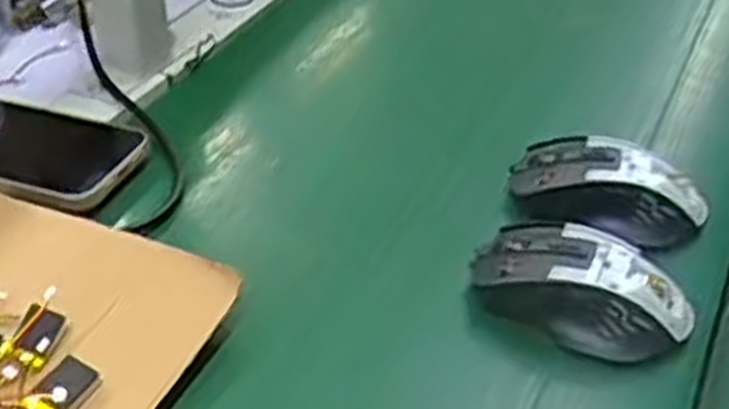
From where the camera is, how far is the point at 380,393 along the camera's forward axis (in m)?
0.613

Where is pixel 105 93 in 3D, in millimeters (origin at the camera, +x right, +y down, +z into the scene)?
(-181, -78, 667)

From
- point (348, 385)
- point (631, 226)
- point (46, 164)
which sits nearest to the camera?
point (631, 226)

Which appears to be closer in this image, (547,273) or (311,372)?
(547,273)

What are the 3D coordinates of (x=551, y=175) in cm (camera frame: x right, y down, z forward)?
(11.5, -1.8, 57.8)

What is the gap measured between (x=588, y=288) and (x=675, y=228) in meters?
0.114

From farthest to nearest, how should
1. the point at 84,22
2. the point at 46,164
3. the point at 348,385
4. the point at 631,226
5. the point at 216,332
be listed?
the point at 46,164, the point at 84,22, the point at 348,385, the point at 631,226, the point at 216,332

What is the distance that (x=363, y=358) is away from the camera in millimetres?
605

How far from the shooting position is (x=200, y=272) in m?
0.493

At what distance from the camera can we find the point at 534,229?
537 millimetres

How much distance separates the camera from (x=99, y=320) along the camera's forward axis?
46.5 cm

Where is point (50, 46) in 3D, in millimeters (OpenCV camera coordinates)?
(-246, -124, 747)

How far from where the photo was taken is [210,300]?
478mm

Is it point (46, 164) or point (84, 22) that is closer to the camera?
point (84, 22)

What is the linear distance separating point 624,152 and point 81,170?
0.500 m

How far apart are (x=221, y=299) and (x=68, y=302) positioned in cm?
7.5

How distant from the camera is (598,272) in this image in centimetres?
48.8

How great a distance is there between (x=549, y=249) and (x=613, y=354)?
2.50 inches

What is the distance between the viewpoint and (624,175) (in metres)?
0.562

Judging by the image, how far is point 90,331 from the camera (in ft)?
1.515

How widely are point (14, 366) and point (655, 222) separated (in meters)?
0.361

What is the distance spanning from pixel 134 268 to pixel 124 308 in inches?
1.10

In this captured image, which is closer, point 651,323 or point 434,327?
point 651,323
